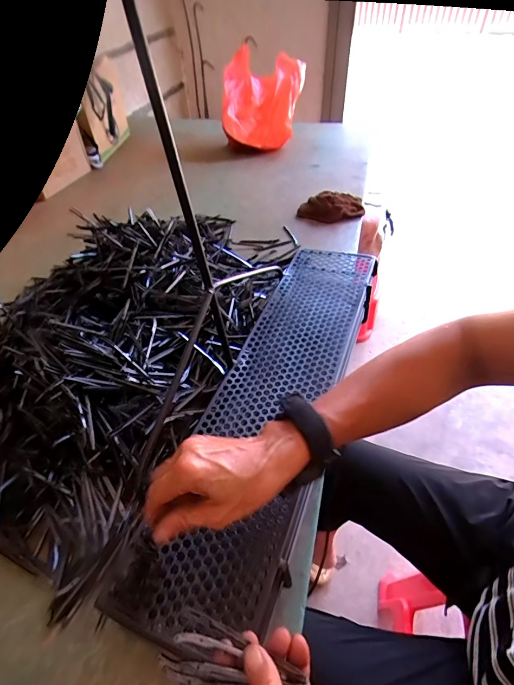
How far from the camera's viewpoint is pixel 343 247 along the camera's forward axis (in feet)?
2.733

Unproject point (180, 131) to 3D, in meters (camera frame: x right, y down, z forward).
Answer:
(-0.247, -0.681, 1.198)

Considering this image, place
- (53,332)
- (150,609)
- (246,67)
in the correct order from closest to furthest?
(150,609)
(53,332)
(246,67)

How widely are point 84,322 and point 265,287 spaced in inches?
13.20

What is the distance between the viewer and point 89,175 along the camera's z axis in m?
1.135

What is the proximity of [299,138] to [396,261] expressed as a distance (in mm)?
488

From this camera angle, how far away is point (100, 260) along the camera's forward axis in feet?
1.986

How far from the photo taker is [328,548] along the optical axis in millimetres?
874

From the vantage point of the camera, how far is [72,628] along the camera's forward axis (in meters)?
0.387

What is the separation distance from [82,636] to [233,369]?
12.91 inches

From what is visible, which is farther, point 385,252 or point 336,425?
point 385,252

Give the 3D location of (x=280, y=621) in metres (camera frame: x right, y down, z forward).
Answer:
(0.024, 0.281, 0.373)

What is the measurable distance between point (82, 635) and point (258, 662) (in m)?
0.241

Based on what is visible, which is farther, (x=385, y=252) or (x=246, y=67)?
(x=385, y=252)

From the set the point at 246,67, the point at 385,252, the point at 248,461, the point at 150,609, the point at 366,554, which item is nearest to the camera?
the point at 248,461

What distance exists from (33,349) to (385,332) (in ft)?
3.633

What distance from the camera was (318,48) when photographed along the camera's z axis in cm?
143.1

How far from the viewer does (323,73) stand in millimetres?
1439

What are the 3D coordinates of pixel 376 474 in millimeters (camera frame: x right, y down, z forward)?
(167, 185, 520)

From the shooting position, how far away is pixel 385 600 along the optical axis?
0.804 m

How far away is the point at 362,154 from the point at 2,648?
1.216m

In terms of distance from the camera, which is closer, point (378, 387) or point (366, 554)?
point (378, 387)

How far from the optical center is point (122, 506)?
0.457 meters
